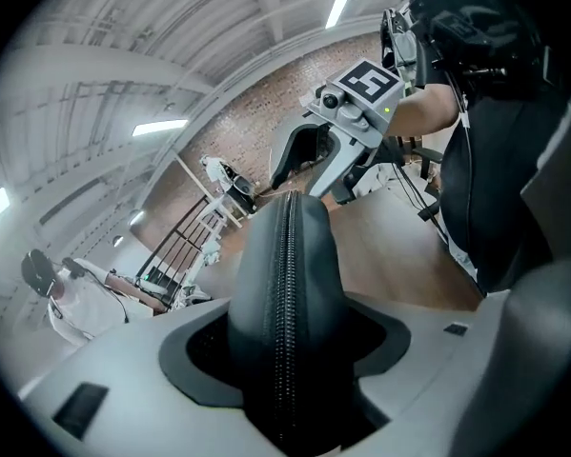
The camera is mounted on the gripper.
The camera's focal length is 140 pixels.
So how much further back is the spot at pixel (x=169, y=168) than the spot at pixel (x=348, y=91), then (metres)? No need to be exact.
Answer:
3.2 m
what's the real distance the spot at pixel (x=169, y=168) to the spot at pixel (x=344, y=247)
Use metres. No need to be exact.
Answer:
4.9 m
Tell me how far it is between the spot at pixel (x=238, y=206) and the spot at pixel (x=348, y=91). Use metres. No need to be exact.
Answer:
3.5 m
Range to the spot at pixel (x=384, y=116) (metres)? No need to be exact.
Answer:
0.1 m
